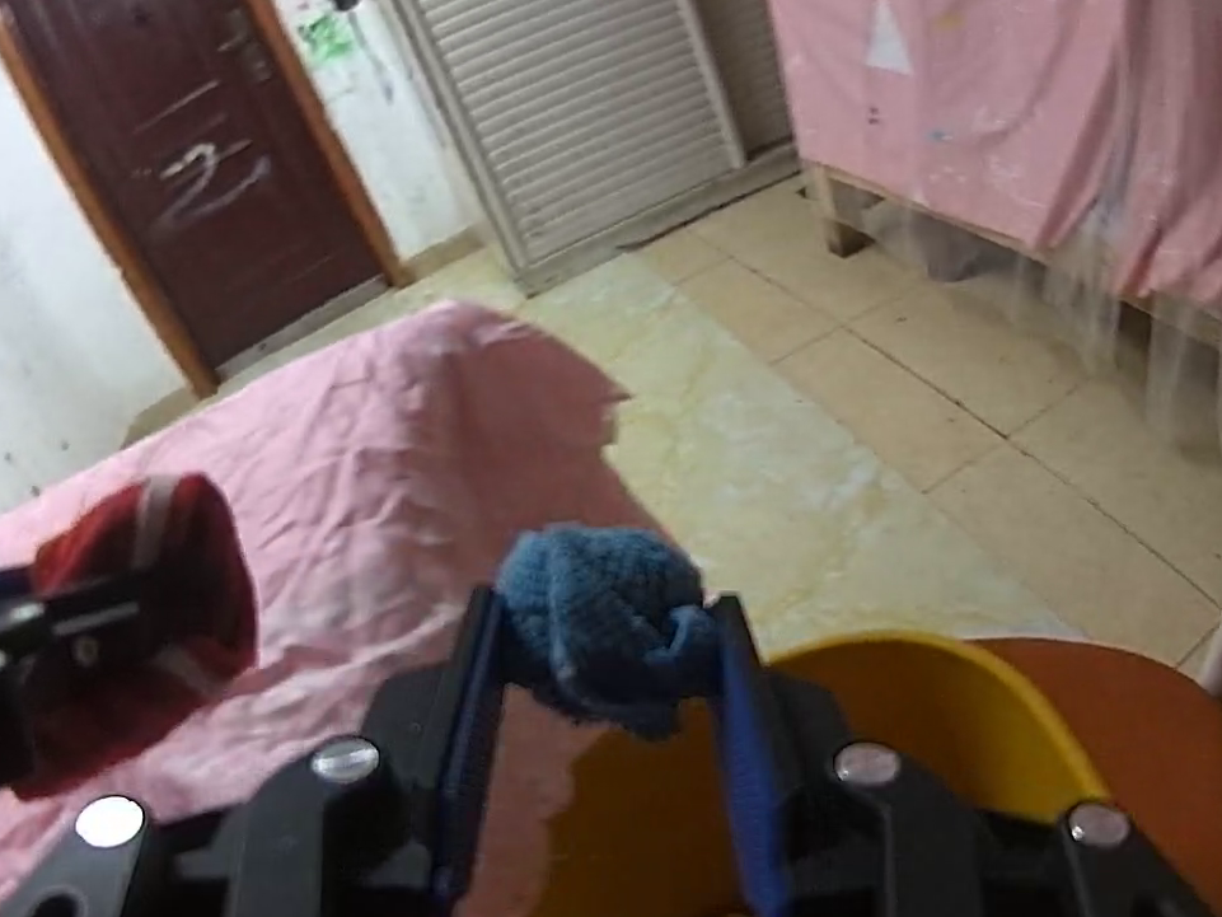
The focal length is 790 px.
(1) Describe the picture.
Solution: A gripper holds a bundled blue cloth item near a yellow container and a pink-covered surface, with a red item at the left and a door and tiled floor behind.
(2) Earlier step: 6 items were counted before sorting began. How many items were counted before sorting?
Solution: 6 items
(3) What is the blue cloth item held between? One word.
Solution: Jaws
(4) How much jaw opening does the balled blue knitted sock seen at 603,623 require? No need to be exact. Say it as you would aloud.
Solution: three centimetres
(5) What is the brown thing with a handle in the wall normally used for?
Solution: It is a door, used to enter or leave the room and close it off.
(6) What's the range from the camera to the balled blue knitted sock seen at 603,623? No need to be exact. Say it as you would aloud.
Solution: ten centimetres
